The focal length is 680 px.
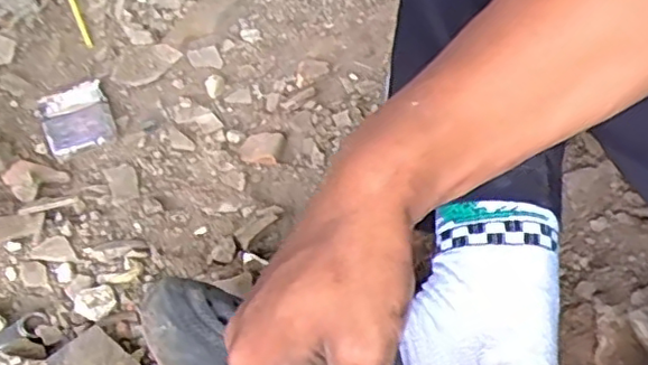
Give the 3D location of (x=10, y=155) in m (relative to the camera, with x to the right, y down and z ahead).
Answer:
(-0.290, -0.025, 0.627)

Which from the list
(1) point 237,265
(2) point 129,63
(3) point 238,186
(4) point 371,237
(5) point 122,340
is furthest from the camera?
(2) point 129,63

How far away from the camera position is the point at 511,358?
1.271 feet

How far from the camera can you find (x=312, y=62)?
0.760 m

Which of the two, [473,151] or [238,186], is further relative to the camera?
[238,186]

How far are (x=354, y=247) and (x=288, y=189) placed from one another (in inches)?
13.59

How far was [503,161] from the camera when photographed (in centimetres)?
31.1

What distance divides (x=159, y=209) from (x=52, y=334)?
138 millimetres

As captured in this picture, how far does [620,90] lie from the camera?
12.34 inches

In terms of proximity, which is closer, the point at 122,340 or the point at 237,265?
the point at 122,340

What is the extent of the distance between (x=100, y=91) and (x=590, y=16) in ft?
1.799

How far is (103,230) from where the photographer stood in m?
0.573

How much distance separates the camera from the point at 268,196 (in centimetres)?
61.4

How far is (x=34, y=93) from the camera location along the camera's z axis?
0.724 metres

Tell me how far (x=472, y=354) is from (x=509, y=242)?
7.4 centimetres

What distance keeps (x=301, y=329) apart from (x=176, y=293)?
15.7 centimetres

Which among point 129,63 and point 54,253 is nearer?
point 54,253

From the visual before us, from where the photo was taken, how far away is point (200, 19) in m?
0.803

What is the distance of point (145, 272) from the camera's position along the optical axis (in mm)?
544

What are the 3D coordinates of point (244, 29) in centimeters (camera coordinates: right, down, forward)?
(-9.3, -18.0, 79.6)

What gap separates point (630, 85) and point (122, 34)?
0.628 m

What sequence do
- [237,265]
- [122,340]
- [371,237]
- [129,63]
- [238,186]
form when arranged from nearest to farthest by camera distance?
[371,237], [122,340], [237,265], [238,186], [129,63]

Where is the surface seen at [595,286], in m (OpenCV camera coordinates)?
(0.209, 0.080, 0.521)
